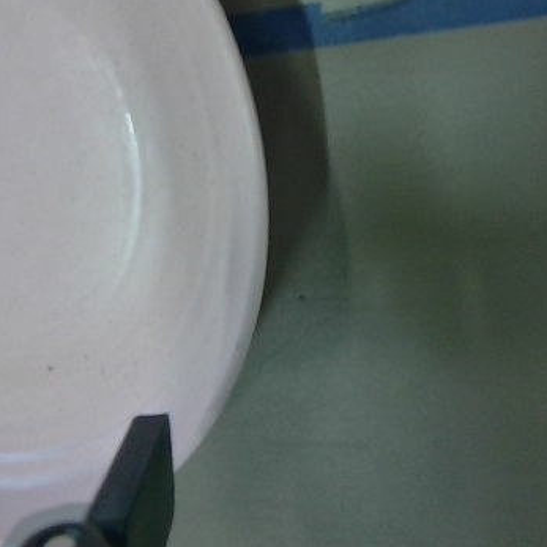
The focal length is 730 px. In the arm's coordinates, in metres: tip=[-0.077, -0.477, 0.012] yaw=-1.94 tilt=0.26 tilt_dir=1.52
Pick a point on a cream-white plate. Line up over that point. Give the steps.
Cream-white plate: pixel (33, 180)
Going straight down, the gripper lands at: (377, 389)
Offset right in the picture ≈ -0.089 m
Offset up in the picture ≈ 0.052 m
Picture right, in the arm's axes = (cos(yaw), sin(yaw)) = (cos(-1.94), sin(-1.94)) = (-0.361, -0.933)
Picture up, in the arm's axes = (-sin(yaw), cos(yaw)) = (0.933, -0.361)
Move = offset right × picture right + offset up × picture up = -0.089 × (-0.361, -0.933) + 0.052 × (0.933, -0.361) = (0.081, 0.064) m
Goal = tip + move = (-0.077, -0.477) + (0.081, 0.064) = (0.004, -0.413) m
Length of the move = √(0.081² + 0.064²) = 0.103 m
Already lined up (within 0.02 m)? 0.103 ≥ 0.02, so no
